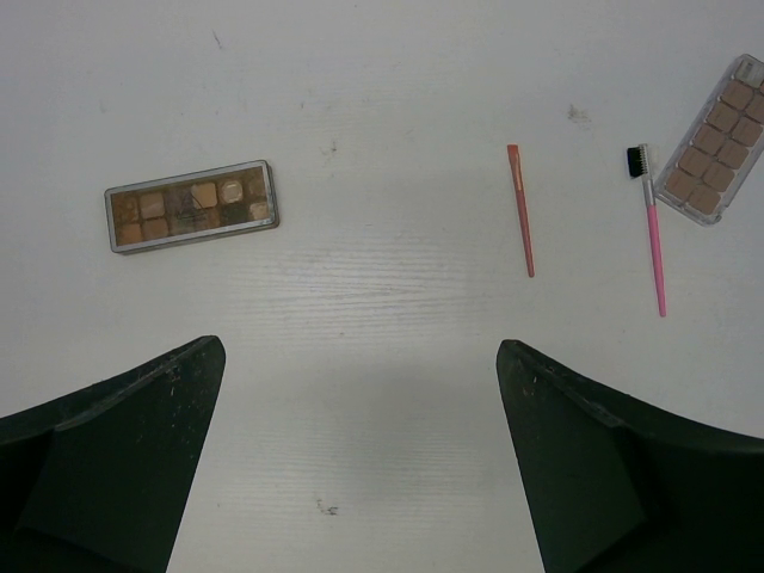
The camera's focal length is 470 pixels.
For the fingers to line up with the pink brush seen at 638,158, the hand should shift 20.4 centimeters right.
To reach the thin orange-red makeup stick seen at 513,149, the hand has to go right.
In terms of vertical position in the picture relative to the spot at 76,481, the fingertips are further up.
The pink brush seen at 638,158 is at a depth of 35.5 centimeters.
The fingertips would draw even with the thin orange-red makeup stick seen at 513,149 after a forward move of 23.2 centimeters.
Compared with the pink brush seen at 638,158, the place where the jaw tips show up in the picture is lower.
